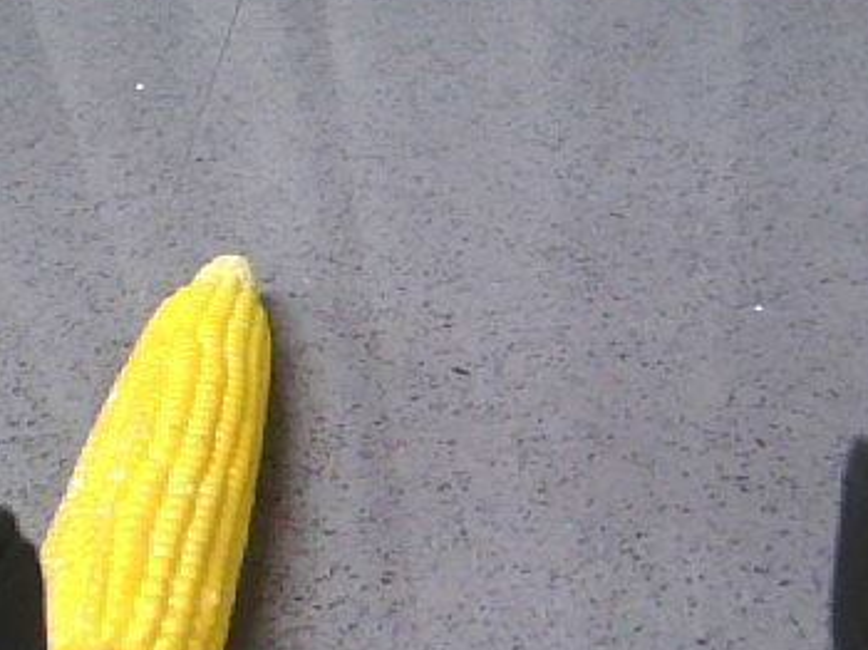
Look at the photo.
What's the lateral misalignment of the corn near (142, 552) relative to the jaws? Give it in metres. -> left 0.074 m
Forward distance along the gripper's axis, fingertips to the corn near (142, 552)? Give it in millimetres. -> 159 mm
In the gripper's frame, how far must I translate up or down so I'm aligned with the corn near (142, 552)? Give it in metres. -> down 0.105 m
